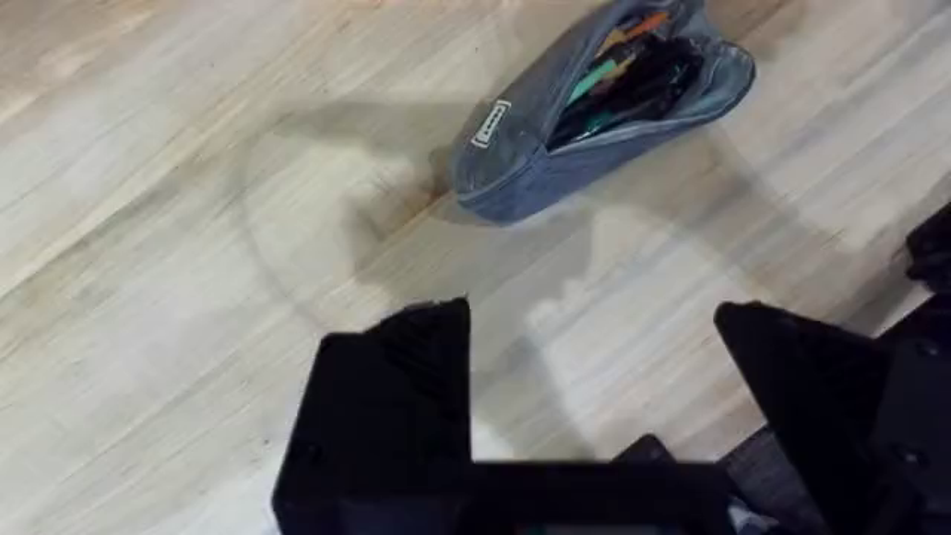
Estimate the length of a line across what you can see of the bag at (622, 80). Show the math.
Actual size ≈ 22.7 cm
Edge pixels: (449, 171), (717, 32)
Size in pixels = √((717 - 449)² + (171 - 32)²) = 302 px
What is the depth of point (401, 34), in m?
0.414
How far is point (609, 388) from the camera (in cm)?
48.9
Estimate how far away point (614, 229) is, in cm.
46.4
